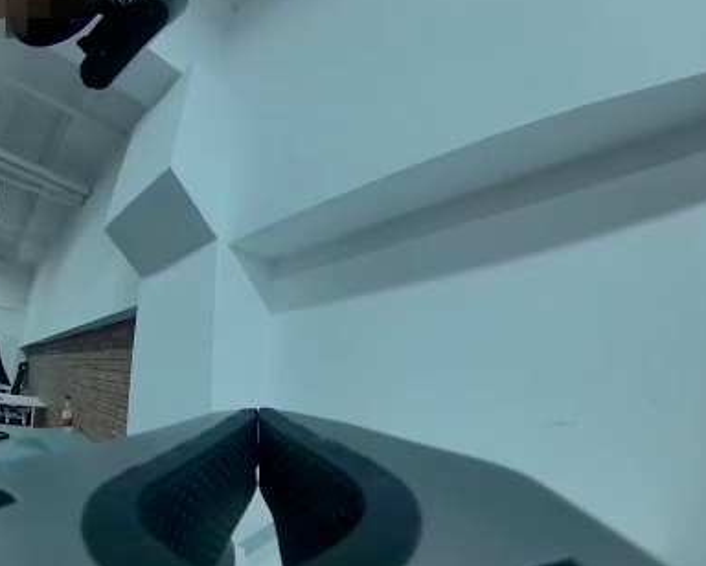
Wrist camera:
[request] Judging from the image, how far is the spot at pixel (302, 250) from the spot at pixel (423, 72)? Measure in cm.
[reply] Measured point to point, the spot at pixel (302, 250) and the spot at pixel (423, 72) are 47.4cm apart.
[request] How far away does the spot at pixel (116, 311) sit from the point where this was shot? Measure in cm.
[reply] The photo places the spot at pixel (116, 311) at a depth of 84.6cm.
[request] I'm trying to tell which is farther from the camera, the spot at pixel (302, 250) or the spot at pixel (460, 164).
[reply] For the spot at pixel (302, 250) versus the spot at pixel (460, 164), the deeper object is the spot at pixel (302, 250).
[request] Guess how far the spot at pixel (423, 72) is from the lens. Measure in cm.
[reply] The depth of the spot at pixel (423, 72) is 48.8cm.
